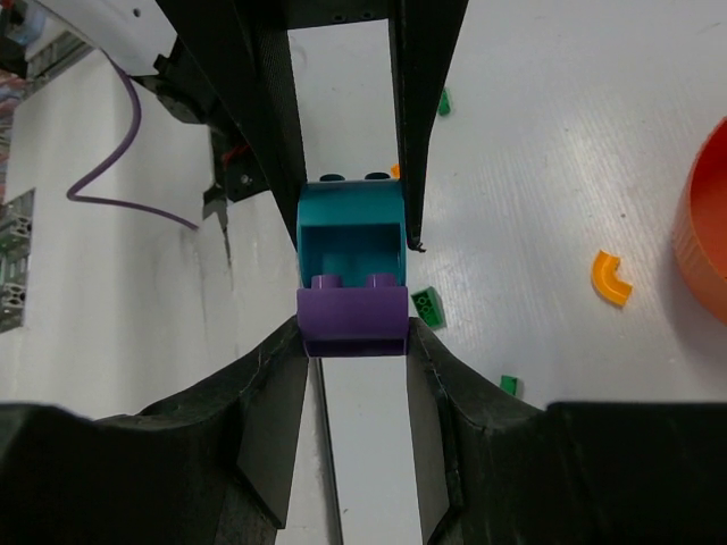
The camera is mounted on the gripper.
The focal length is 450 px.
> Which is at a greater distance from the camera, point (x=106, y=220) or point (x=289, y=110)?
point (x=106, y=220)
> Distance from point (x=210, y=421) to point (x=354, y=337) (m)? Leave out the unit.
0.066
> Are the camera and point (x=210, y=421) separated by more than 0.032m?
Yes.
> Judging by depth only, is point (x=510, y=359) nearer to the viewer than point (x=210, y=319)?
Yes.
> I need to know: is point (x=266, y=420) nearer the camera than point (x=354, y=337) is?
Yes.
